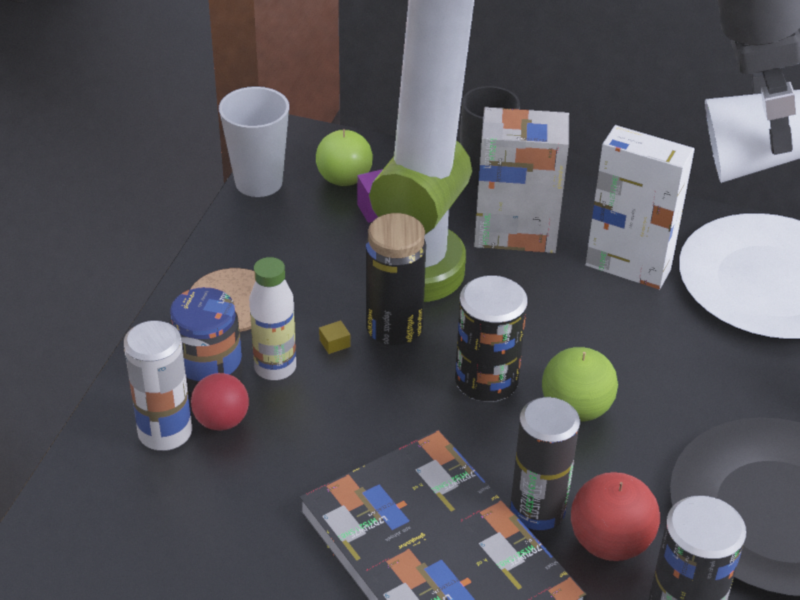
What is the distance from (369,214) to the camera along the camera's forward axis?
1669 millimetres

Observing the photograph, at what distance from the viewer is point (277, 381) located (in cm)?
148.6

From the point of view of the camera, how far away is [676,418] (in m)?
1.458

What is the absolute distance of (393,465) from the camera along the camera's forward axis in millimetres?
1376

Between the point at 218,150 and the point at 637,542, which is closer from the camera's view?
the point at 637,542

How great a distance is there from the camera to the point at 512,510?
1.354 metres

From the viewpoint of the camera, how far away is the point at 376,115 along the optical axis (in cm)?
215.6

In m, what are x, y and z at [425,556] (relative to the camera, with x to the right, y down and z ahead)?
(0.023, 0.233, 1.298)

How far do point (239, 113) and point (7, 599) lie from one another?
65.8 centimetres

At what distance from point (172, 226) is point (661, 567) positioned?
6.306 ft

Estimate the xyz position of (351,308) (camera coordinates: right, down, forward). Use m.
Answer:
(-0.053, 0.009, 1.569)

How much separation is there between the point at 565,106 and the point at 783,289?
55.0cm

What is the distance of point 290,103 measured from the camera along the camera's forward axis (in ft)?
9.655

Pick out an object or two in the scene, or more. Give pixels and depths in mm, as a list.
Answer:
- block (334, 337): 1509 mm
- jar (207, 334): 1408 mm

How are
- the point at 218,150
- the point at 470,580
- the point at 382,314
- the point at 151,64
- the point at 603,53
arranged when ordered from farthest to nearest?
the point at 151,64, the point at 218,150, the point at 603,53, the point at 382,314, the point at 470,580

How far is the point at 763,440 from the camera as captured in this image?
1423 millimetres

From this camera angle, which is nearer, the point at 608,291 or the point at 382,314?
the point at 382,314

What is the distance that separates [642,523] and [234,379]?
42.2 cm
